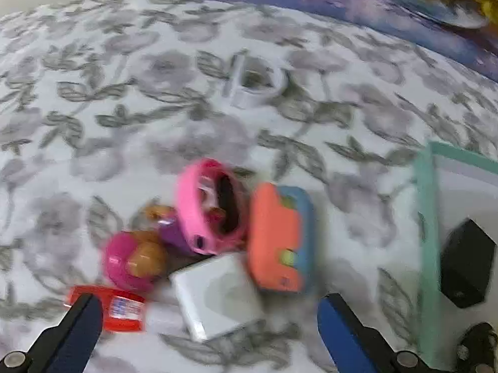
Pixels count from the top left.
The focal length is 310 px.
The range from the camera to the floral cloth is 25 centimeters.
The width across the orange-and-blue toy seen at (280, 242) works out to 4 centimeters.
